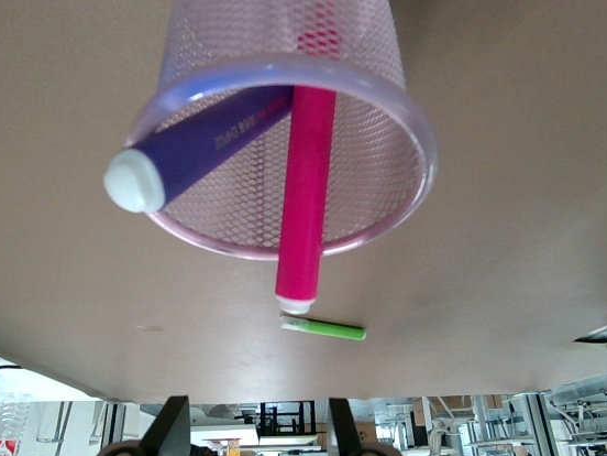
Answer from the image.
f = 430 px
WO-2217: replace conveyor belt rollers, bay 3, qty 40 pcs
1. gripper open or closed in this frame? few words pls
open, fingers apart
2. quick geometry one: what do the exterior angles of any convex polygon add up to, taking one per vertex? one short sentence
They add up to 360 degrees.
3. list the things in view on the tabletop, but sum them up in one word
Stationery
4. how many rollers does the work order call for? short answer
40 pcs
5. I need the distance between the fingertips and the dark purple pen seen at column 210, row 141. In cm, please. Roughly is fine.
11 centimeters
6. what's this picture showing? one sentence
A pale purple mesh cup holding a purple and a pink marker, with a green capped pen or marker on the tabletop nearby and a cluttered room behind.
